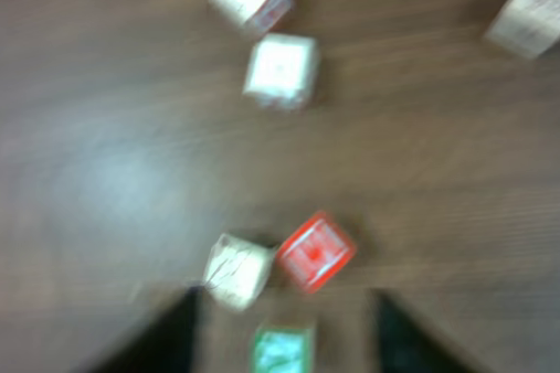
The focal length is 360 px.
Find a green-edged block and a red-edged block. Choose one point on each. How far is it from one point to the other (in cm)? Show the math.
Green-edged block: at (282, 343), depth ≈ 19.1 cm
Red-edged block: at (318, 249), depth ≈ 19.0 cm
Gap in the image plane ≈ 5.4 cm
Depth gap = 19.1 − 19.0 = 0.1 cm
Total distance = √(gap in the image plane² + depth gap²) = √(5.4² + 0.1²) = 5.4 cm
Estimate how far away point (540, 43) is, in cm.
18.7
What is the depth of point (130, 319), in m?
0.242
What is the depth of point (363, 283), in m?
0.214
